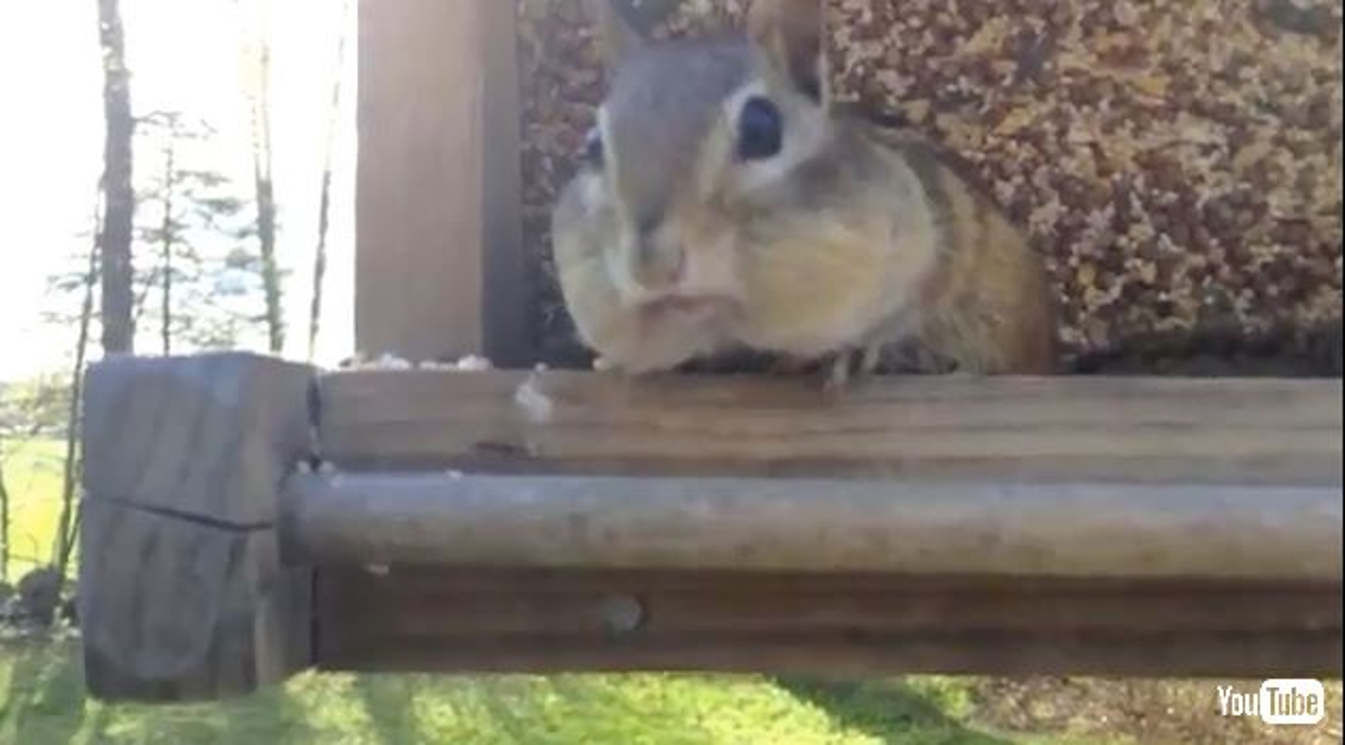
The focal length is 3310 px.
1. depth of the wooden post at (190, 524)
Around 21.0 in.
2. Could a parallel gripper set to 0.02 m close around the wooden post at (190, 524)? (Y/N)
N.
